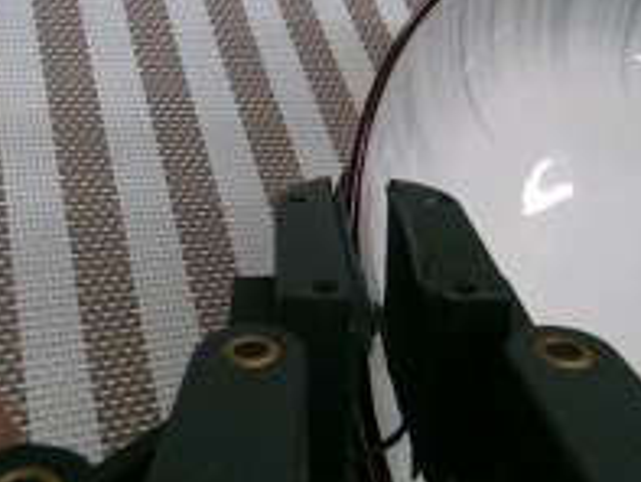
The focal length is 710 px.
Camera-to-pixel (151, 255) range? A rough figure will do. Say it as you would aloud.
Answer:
One hundred forty-seven millimetres.
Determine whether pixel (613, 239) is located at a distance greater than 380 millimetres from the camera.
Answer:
Nope.
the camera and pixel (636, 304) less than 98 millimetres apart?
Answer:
Nope.
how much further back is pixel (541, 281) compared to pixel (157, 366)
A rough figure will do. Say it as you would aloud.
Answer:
Thirty millimetres.
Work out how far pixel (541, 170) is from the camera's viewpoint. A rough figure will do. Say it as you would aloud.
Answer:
One hundred seventy-six millimetres.
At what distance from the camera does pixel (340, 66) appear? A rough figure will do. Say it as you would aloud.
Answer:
One hundred ninety-seven millimetres.
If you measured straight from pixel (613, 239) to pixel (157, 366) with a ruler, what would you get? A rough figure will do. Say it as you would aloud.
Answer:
One hundred sixteen millimetres.
